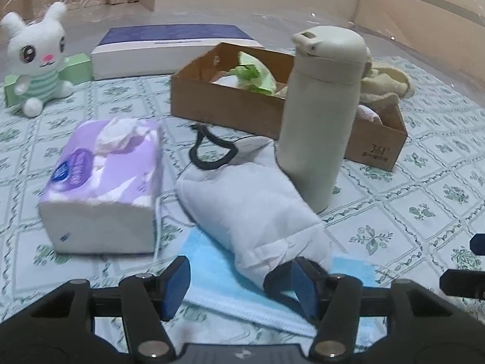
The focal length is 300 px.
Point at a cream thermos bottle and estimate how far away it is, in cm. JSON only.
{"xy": [321, 111], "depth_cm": 23.7}
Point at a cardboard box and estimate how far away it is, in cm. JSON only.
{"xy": [271, 103], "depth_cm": 37.5}
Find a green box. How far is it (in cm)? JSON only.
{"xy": [78, 68], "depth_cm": 49.5}
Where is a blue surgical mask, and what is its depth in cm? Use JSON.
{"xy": [246, 289], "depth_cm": 23.2}
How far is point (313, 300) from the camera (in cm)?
9.6
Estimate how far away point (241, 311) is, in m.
0.21
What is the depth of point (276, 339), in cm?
20.1
